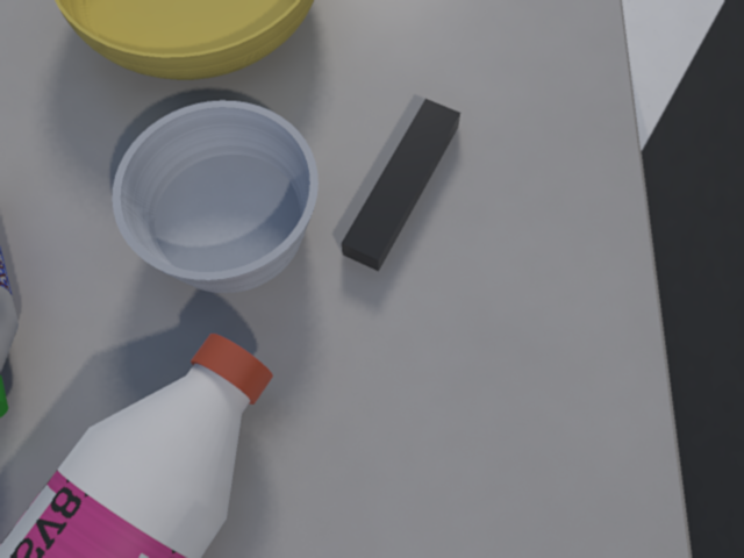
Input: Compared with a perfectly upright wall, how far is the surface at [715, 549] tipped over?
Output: About 0°
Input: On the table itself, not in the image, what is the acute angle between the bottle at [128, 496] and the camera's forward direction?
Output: About 33°
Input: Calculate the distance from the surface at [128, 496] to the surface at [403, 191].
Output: About 0.178 m
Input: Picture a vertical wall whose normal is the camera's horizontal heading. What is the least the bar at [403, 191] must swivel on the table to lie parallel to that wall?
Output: About 63°
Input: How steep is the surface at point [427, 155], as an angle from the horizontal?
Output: About 1°
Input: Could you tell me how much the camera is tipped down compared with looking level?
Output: About 67°
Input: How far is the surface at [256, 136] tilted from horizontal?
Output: About 76°
